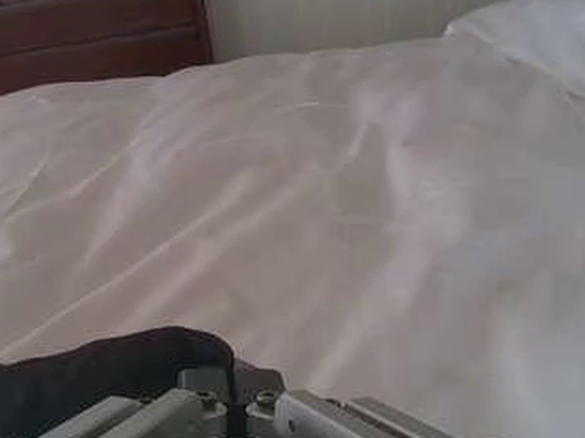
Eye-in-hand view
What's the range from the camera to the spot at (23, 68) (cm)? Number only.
266.4
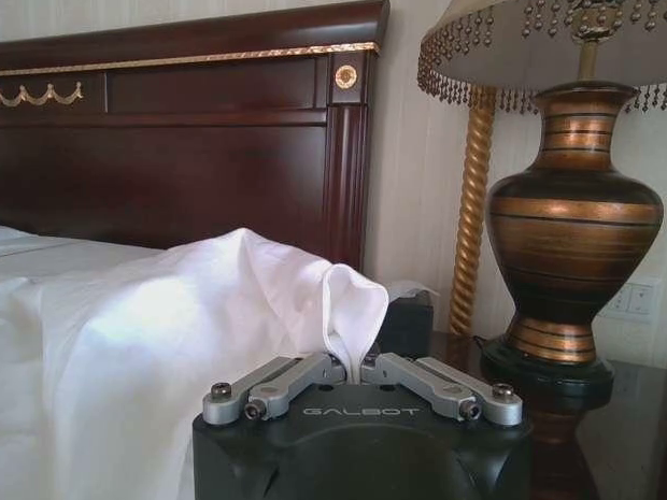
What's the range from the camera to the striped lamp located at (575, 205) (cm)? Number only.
47.0
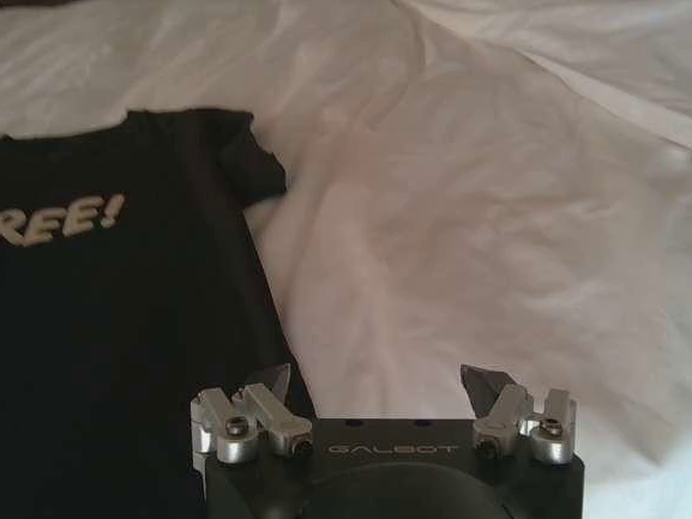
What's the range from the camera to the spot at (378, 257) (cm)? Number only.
39.2
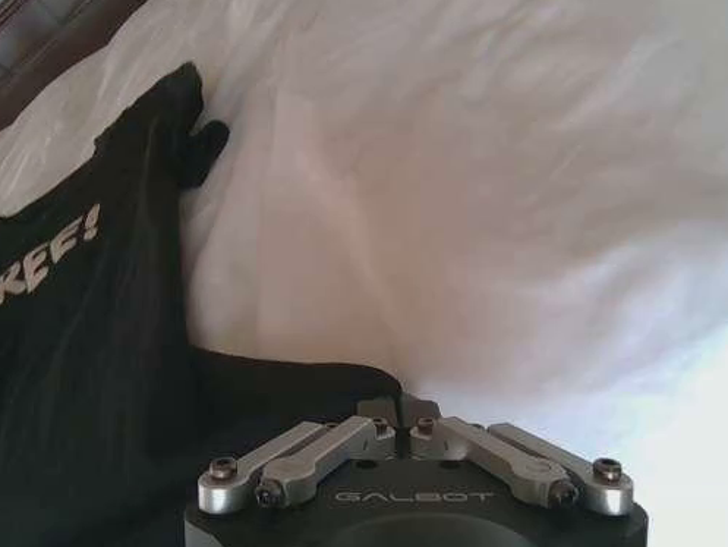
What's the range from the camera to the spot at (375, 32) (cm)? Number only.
42.5
